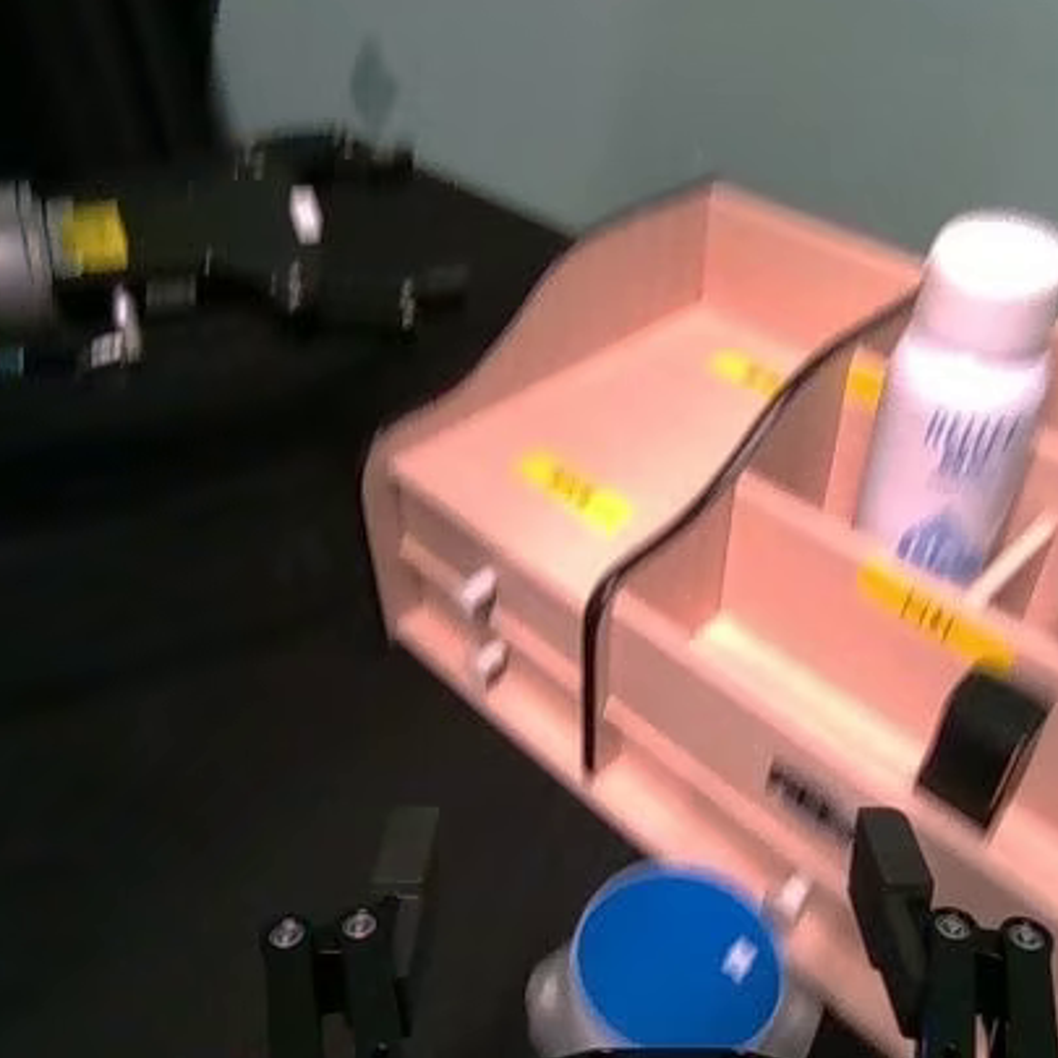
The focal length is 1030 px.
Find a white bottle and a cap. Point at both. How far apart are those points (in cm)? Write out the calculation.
White bottle: pixel (967, 364), depth ≈ 27.0 cm
Cap: pixel (999, 267), depth ≈ 26.1 cm
Gap across the image ≈ 2.4 cm
Depth gap = 27.0 - 26.1 = 0.9 cm
Distance = sqrt(gap across the image^2 + depth gap^2) = sqrt(2.4^2 + 0.9^2) = 2.6 cm
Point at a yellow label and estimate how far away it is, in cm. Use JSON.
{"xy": [602, 508], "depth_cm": 35.1}
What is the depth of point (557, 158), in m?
0.708
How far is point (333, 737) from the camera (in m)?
0.377
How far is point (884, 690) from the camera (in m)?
0.319
